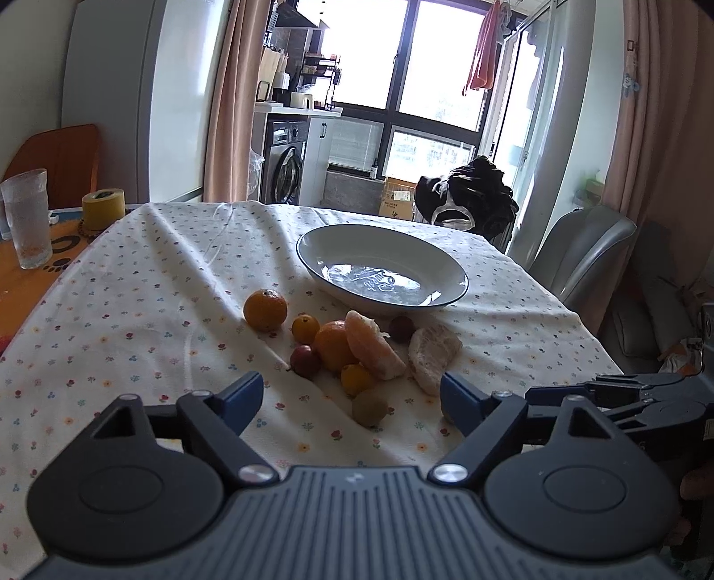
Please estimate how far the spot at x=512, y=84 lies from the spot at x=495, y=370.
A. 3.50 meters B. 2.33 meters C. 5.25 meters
B. 2.33 meters
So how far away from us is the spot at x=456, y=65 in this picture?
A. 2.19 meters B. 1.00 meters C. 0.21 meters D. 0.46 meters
A. 2.19 meters
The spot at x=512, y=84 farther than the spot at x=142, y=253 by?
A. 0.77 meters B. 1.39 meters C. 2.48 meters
B. 1.39 meters
